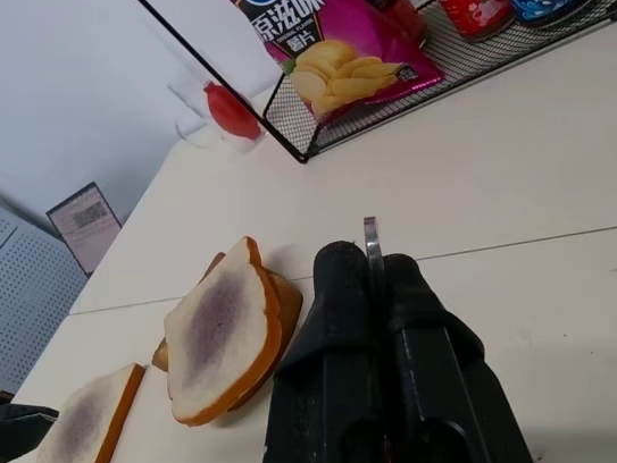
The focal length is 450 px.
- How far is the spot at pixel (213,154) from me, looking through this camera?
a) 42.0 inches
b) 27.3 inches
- b
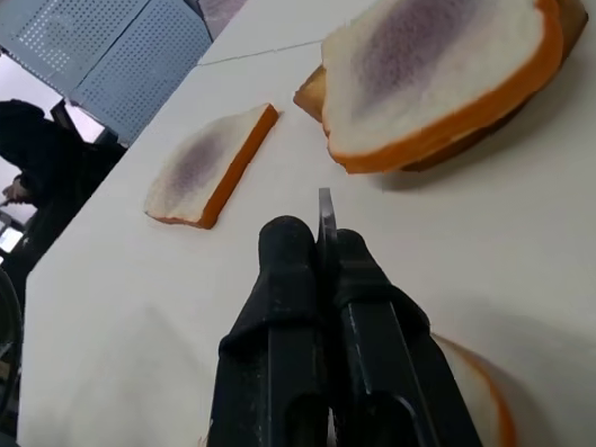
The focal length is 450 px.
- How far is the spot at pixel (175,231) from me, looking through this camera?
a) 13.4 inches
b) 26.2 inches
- a
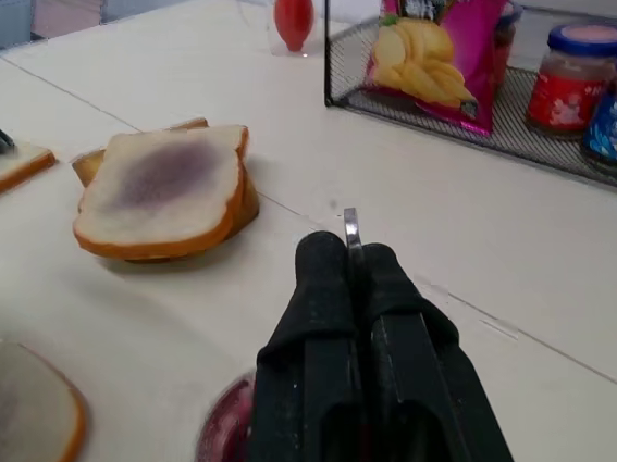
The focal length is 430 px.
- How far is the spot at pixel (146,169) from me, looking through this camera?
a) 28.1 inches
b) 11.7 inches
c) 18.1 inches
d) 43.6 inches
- b
